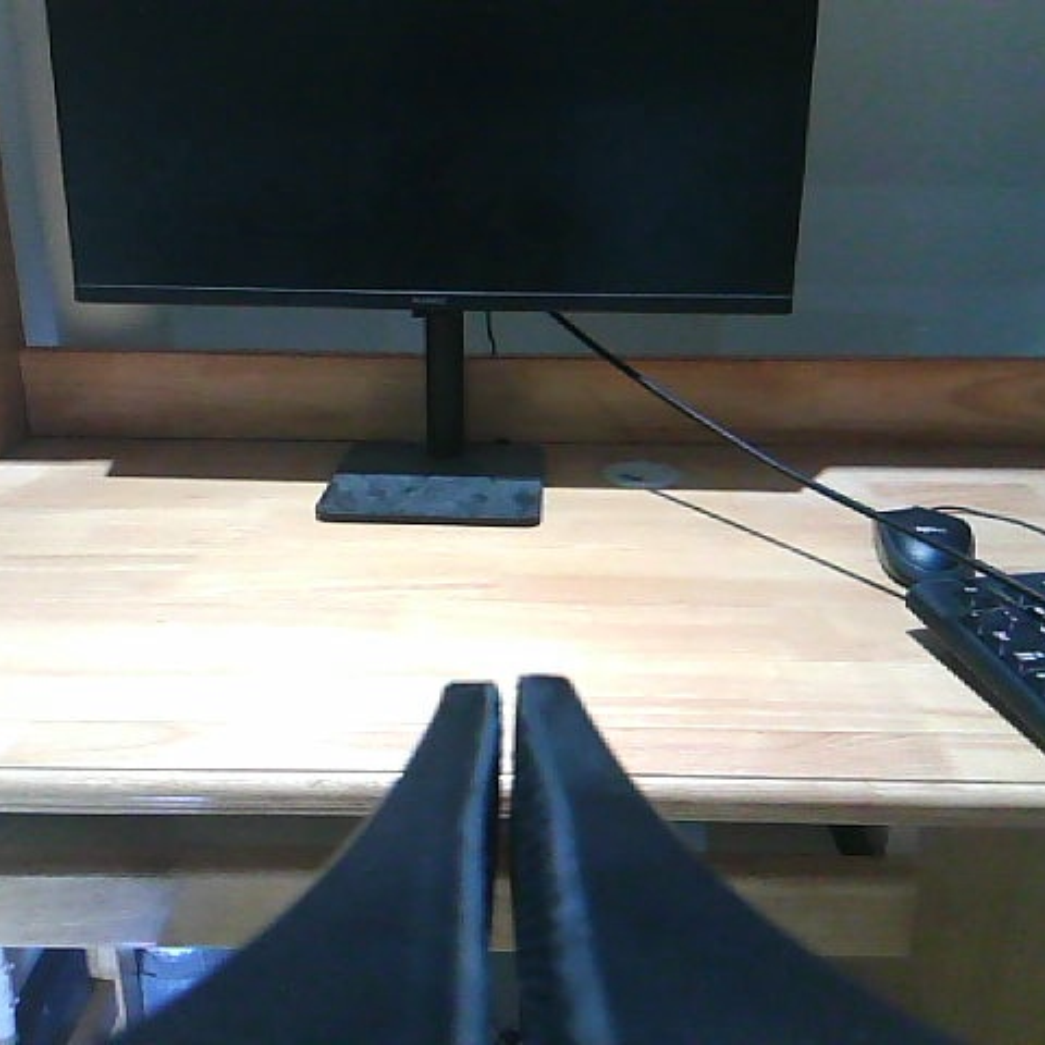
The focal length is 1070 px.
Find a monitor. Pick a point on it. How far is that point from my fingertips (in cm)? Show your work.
Where the fingertips would meet: pixel (506, 756), depth ≈ 12.0 cm
Monitor: pixel (429, 153), depth ≈ 80.3 cm
Forward = object depth - fingertip depth = 80.3 - 12.0 = 68.3 cm
Right of the fingertips ≈ -5.6 cm
Down from the fingertips ≈ -27.9 cm
Distance = √(forward² + right² + down²) = √(68.3² + (-5.6)² + (-27.9)²) = 74.0 cm
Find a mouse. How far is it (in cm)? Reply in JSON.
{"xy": [921, 541], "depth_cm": 72.0}
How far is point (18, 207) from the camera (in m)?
0.956
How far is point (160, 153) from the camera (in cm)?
79.9
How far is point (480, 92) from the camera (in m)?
0.790
